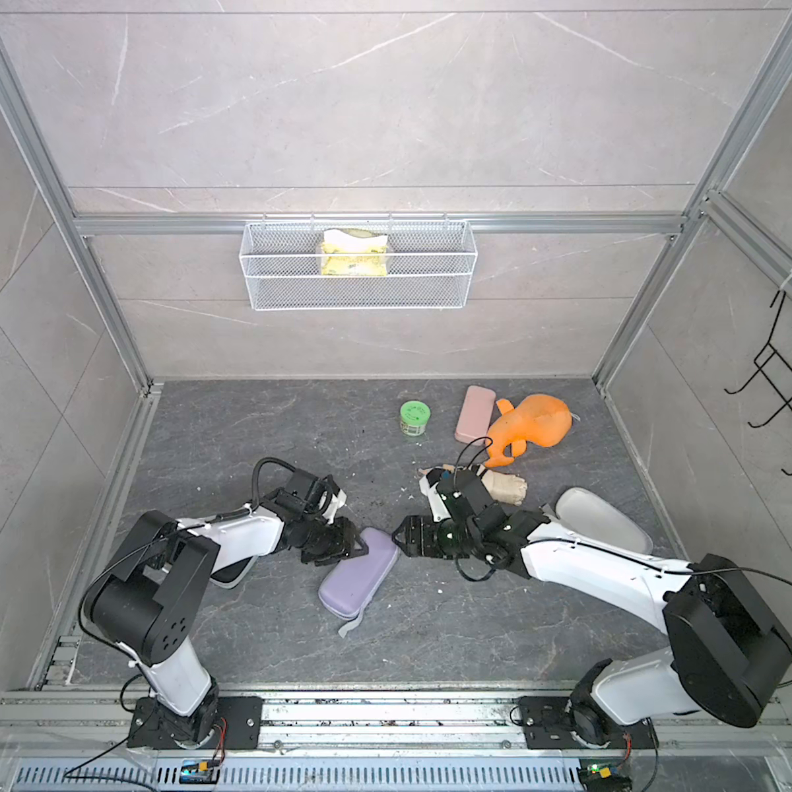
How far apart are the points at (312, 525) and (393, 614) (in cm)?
23.3
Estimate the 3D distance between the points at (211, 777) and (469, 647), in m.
0.455
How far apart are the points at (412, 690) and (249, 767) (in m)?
0.274
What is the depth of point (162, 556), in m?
0.528
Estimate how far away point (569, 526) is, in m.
0.985
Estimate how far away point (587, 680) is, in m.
0.680
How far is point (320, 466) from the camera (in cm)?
106.9
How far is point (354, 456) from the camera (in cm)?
108.5
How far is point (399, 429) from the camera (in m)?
1.130
